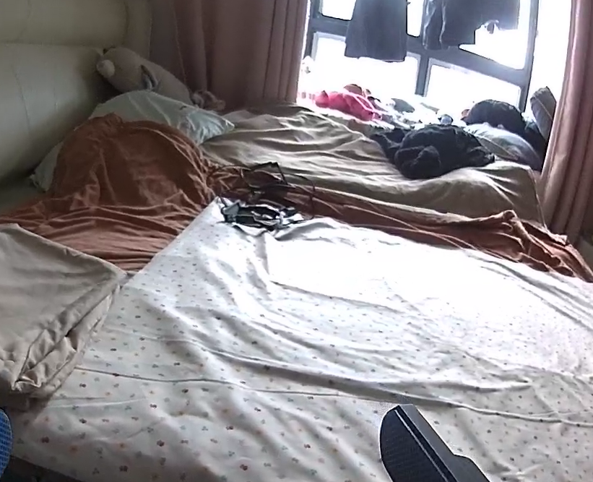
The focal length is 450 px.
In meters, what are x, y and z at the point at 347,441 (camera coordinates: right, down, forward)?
(0.064, 0.215, 0.452)

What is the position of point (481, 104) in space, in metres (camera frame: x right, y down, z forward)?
(1.048, -0.745, 2.230)

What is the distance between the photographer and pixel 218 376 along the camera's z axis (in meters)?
0.48

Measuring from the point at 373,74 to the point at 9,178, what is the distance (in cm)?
226.7

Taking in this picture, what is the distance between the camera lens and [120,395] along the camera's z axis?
1.355 ft

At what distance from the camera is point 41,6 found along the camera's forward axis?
1.01 m

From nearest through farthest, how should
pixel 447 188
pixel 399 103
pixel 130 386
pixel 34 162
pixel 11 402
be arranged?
1. pixel 11 402
2. pixel 130 386
3. pixel 34 162
4. pixel 447 188
5. pixel 399 103

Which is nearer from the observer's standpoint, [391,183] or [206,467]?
[206,467]

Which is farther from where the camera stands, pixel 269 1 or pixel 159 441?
pixel 269 1

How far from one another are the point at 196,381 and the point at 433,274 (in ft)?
2.15

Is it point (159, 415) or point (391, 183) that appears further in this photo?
point (391, 183)

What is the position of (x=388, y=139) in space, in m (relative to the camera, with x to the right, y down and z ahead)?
(0.409, -0.433, 1.857)

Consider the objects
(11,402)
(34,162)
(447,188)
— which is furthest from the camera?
(447,188)

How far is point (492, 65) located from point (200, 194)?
2407 millimetres

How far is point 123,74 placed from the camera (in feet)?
4.38

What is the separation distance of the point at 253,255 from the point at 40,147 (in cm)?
70.9

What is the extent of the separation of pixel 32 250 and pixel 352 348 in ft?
1.68

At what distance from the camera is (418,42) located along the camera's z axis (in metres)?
2.57

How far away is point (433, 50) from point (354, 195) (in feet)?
6.09

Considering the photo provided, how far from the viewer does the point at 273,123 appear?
1.62 meters

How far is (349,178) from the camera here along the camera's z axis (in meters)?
1.35

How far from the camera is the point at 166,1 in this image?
5.560 ft

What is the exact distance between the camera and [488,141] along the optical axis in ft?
6.53
